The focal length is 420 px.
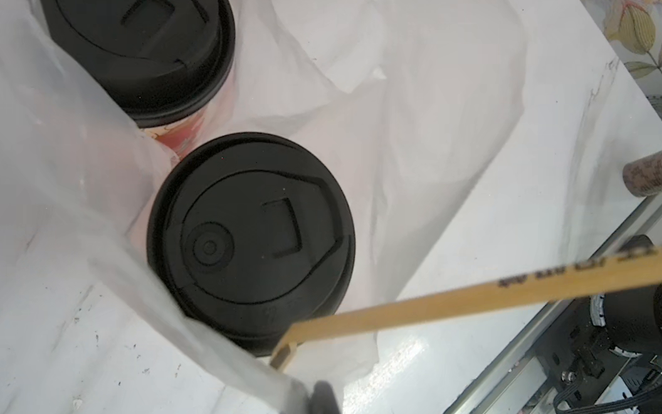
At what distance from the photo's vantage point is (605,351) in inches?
16.57

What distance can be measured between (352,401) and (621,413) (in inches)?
10.97

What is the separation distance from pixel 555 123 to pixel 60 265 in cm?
50.4

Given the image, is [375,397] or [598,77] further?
[598,77]

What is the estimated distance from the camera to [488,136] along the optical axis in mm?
452

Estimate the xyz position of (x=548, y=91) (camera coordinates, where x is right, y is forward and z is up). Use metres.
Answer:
(0.253, 0.496, 0.128)

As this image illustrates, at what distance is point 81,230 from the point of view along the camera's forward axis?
0.300m

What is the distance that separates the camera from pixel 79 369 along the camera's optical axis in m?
0.291

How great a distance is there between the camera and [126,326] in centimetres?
30.5

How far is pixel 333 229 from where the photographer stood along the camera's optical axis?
16.7 centimetres

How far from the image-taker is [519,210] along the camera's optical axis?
0.446m

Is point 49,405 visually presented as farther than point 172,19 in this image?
Yes

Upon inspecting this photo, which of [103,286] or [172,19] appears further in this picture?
[103,286]

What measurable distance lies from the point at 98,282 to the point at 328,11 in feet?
1.013

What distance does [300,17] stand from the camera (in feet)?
1.313

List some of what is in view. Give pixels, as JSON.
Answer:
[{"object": "open transparent plastic carrier bag", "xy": [399, 31]}]

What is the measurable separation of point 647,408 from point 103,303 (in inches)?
20.04

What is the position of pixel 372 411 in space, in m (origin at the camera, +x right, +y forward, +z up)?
(0.032, 0.357, -0.152)
